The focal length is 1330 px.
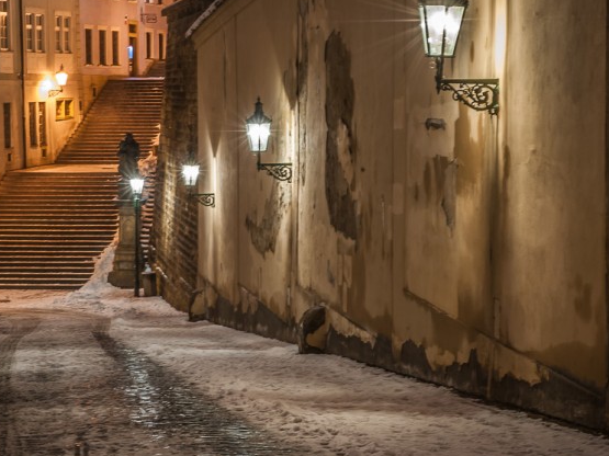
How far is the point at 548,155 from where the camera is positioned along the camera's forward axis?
9203 mm

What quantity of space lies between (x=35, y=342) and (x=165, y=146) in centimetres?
1972

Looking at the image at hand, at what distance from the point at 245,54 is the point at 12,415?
12.7 meters

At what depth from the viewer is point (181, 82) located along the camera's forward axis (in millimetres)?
33340

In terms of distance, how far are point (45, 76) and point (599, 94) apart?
147 ft

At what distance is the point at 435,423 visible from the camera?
29.5 ft

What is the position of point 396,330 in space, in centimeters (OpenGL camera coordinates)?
(90, -101, -1314)

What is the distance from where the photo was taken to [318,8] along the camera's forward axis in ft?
54.0

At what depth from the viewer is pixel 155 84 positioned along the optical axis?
56685 mm

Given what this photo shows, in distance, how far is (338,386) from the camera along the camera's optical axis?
11736mm

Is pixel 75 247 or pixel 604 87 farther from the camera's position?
pixel 75 247

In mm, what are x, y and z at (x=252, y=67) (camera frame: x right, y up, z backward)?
(-831, 2584, -21456)

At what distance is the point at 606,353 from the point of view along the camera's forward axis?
826cm

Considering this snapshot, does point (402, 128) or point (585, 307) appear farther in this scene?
point (402, 128)

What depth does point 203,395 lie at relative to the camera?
37.4 ft

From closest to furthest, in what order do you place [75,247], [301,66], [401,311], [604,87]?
[604,87] → [401,311] → [301,66] → [75,247]

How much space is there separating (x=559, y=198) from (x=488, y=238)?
1574 mm

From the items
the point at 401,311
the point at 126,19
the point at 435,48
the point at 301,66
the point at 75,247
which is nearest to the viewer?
the point at 435,48

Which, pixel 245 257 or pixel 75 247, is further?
pixel 75 247

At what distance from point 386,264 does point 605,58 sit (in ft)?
18.3

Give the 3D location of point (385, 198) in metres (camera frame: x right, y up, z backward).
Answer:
(0.82, 0.29, -13.60)

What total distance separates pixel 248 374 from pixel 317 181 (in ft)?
13.8

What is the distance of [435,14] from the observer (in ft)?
33.8
